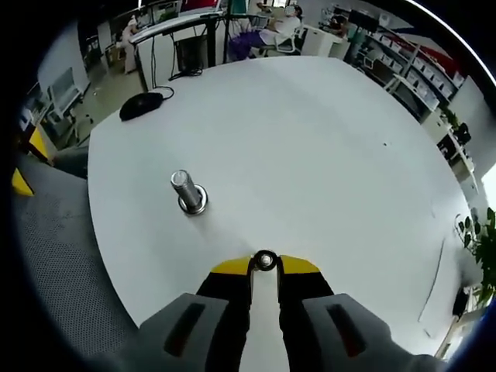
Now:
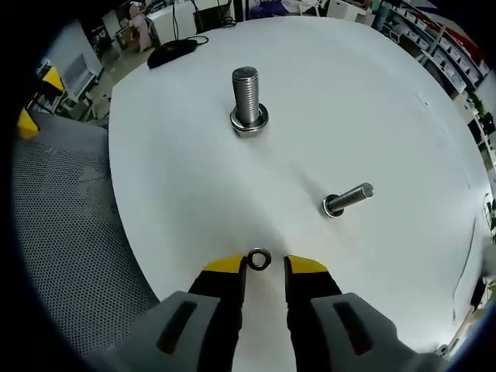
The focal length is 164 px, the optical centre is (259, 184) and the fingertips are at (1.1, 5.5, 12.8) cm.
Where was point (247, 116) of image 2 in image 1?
[190, 201]
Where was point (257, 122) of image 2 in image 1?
[199, 205]
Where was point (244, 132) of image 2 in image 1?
[190, 214]
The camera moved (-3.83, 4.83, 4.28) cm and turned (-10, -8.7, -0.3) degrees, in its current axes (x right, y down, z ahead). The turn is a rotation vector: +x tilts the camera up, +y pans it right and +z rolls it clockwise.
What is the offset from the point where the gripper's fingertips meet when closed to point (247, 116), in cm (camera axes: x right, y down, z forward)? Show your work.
In image 1: (190, 201)
Lens distortion: too large to triangulate
Estimated depth ≈ 13.4 cm
Right of the camera ≈ -1.0 cm
Down from the camera ≈ -5.9 cm
Offset = (right, down, depth) - fingertips = (-1.0, -5.9, 13.4) - (1.1, 5.5, 12.8) = (-2.1, -11.4, 0.6) cm
If I closed now, would that point be between the fingertips? no
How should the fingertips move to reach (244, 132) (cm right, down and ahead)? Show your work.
In image 1: (190, 214)
Lens distortion: too large to triangulate
Estimated depth ≈ 14.7 cm
Right of the camera = (x - centre x) × depth / focal length = (244 - 259) × 14.7 / 164 = -1.3 cm
Down from the camera = (y - centre y) × depth / focal length = (132 - 184) × 14.7 / 164 = -4.7 cm
Offset = (right, down, depth) - fingertips = (-1.3, -4.7, 14.7) - (1.1, 5.5, 12.8) = (-2.4, -10.2, 1.9) cm
If I closed now, would that point be between the fingertips? no
